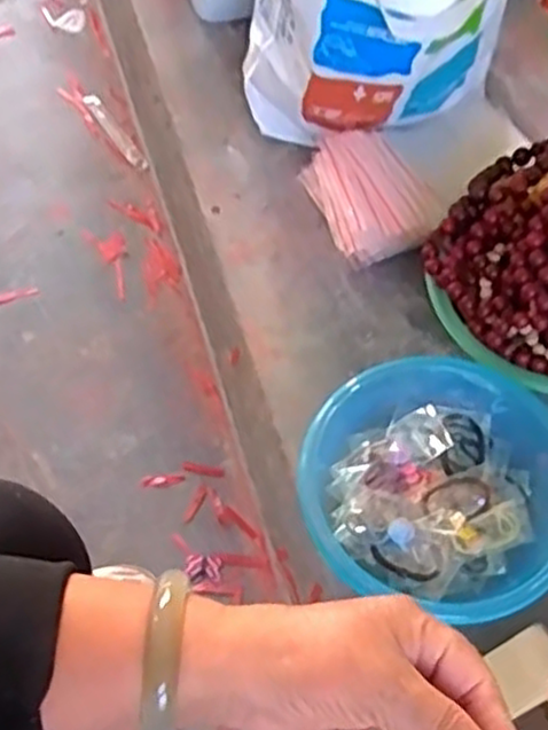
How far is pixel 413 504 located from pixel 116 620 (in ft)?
1.30

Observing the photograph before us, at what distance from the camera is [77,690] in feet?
0.98

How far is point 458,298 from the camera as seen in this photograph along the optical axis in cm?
72.7

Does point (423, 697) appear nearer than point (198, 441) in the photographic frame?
Yes

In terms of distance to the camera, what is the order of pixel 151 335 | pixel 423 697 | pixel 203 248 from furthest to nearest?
pixel 151 335
pixel 203 248
pixel 423 697

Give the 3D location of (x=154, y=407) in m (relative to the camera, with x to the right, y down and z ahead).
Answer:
(-0.143, 0.053, 0.951)

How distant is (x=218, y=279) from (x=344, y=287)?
0.13 m

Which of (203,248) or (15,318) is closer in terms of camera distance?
(203,248)

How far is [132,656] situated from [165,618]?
0.02 metres

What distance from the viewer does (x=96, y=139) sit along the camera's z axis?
3.868 ft

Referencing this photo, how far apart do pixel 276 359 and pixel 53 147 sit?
0.56 metres

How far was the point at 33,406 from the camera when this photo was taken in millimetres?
948

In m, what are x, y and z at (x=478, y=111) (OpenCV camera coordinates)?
(0.213, -0.258, 0.930)

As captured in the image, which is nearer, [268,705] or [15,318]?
[268,705]

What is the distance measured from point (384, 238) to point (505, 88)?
11.42 inches

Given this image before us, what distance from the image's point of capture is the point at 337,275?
0.83 meters

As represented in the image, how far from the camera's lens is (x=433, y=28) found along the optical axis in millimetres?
746

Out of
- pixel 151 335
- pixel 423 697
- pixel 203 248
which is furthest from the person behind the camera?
pixel 151 335

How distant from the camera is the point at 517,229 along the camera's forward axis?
74.6 cm

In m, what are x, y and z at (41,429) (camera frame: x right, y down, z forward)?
(-0.274, 0.077, 0.932)

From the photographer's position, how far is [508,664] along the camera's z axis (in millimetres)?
648

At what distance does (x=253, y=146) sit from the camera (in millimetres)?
922

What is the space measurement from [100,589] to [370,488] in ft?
1.30
